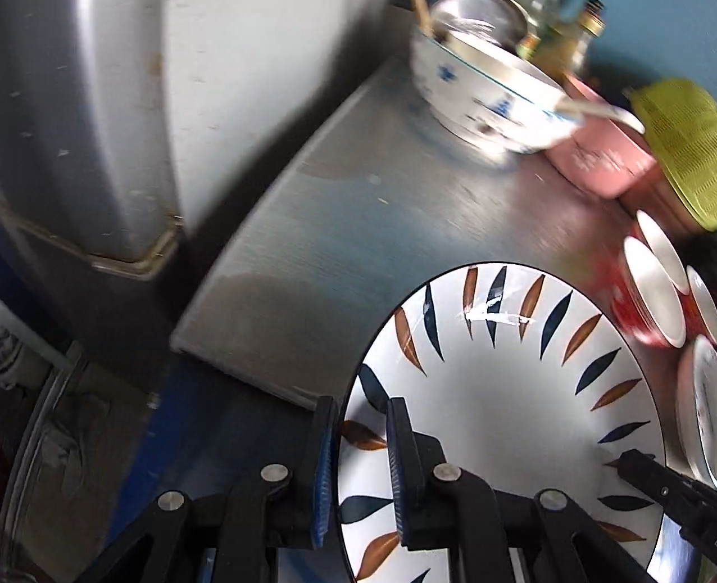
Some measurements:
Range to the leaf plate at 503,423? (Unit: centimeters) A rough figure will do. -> 15 cm
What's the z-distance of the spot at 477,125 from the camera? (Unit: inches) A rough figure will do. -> 11 in
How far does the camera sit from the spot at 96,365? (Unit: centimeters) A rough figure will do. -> 78 cm
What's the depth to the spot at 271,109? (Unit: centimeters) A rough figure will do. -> 28 cm
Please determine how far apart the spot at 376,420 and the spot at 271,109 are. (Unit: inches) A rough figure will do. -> 11 in
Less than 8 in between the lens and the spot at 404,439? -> Yep
